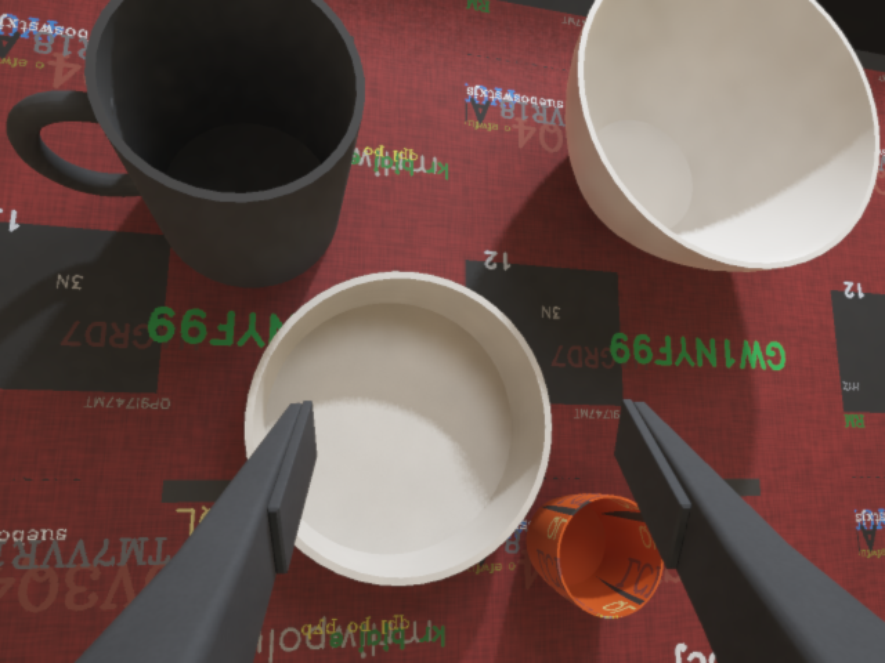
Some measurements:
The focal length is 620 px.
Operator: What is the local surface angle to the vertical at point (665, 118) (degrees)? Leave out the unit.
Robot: 37
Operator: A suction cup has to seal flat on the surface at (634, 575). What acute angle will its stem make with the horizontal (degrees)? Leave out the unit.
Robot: 4
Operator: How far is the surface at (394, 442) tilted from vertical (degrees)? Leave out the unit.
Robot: 90
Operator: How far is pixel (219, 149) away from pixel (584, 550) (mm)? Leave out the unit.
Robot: 271
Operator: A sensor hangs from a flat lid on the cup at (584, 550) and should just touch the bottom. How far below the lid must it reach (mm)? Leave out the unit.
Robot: 44
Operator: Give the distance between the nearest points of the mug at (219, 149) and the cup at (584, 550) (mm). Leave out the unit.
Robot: 164
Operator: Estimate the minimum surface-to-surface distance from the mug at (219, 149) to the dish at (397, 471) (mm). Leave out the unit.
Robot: 20
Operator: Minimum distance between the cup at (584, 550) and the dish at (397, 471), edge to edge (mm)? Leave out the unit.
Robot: 14
